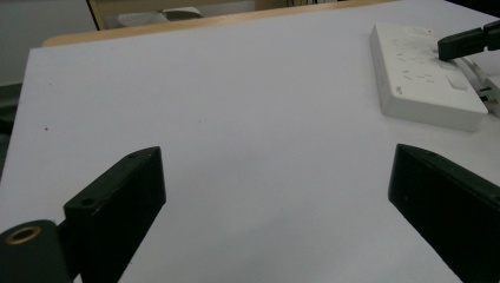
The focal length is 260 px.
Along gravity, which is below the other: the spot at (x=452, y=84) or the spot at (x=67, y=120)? The spot at (x=67, y=120).
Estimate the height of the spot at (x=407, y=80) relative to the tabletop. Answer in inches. Roughly 0.9 in.
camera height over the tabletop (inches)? Roughly 6.2 in.
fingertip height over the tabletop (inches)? Roughly 2.9 in.
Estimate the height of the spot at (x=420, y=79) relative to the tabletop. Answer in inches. Roughly 0.9 in.
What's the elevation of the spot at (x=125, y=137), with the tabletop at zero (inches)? Roughly 0.0 in.
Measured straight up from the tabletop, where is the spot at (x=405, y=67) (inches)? Roughly 0.9 in.
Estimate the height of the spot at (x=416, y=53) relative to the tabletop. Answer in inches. Roughly 0.9 in.
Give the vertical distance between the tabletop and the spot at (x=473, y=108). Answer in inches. Roughly 0.9 in.
